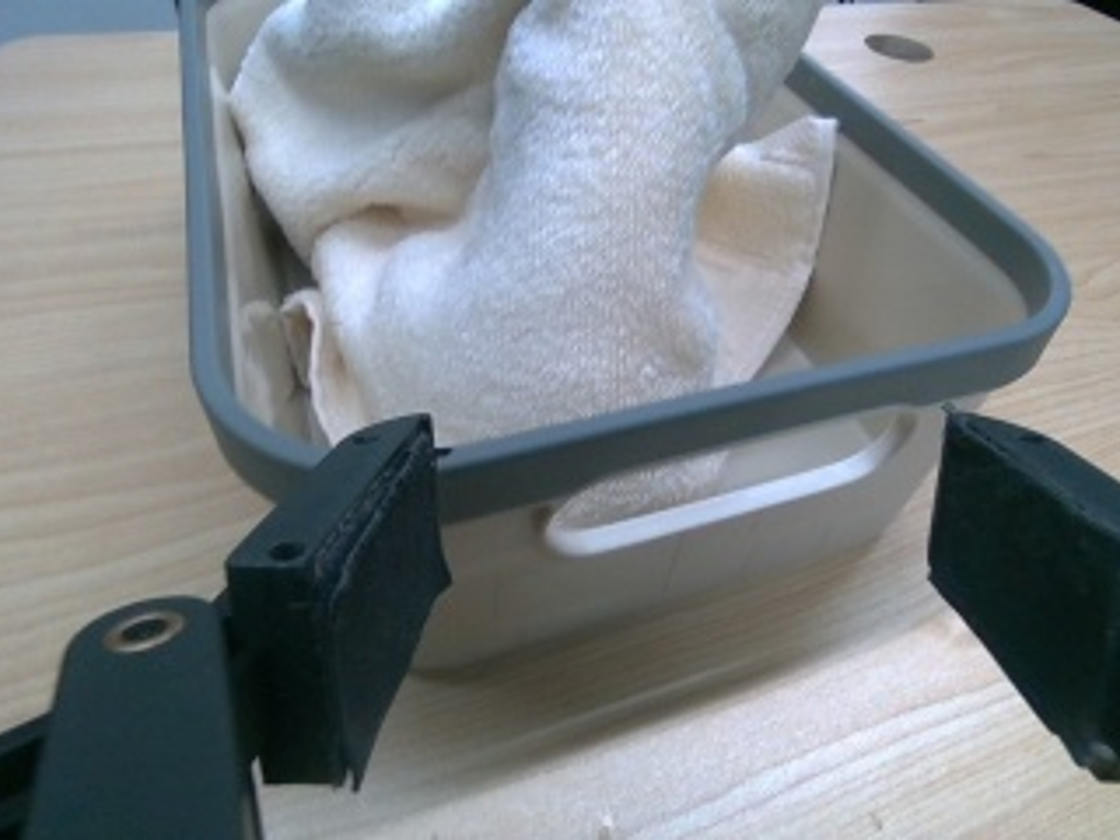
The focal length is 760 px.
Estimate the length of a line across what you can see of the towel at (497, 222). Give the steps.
Actual size ~ 17.6 cm
Opposite edges: (278, 222), (820, 222)
Size in the image = 820 - 278 = 542 px
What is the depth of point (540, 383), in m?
0.15
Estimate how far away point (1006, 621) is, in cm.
8.7
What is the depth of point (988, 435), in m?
0.09
